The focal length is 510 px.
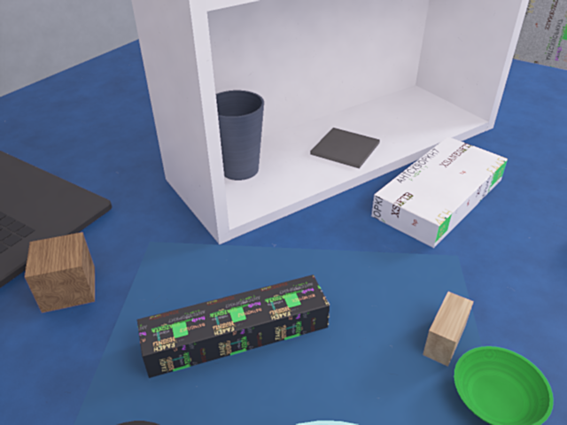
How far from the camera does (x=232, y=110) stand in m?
0.712

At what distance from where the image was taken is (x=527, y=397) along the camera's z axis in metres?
0.463

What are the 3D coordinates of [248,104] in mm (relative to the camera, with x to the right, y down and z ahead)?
(-48, -149, 704)

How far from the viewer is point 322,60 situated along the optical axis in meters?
0.791

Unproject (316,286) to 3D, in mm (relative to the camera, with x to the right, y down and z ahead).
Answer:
(34, 77, 530)

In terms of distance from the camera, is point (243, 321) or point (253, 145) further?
point (253, 145)

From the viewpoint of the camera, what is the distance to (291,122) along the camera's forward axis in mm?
823

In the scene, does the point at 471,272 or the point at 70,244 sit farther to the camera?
the point at 471,272

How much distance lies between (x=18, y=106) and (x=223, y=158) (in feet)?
1.575

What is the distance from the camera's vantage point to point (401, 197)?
0.646m

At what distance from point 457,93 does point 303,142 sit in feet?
0.952

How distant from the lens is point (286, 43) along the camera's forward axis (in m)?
0.737

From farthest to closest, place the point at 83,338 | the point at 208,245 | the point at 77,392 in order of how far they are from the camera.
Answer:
the point at 208,245, the point at 83,338, the point at 77,392

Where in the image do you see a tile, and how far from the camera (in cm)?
(345, 147), 76.6 cm

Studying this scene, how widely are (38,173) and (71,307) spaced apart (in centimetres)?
27.0

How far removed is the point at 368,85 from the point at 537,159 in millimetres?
294

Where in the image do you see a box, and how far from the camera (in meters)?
(231, 325), 0.492 meters

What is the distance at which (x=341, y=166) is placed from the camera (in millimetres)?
738

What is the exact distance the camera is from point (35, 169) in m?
0.749

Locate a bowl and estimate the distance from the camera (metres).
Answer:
[503, 387], 0.473 metres

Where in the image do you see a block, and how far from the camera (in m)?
[447,328], 0.484 m
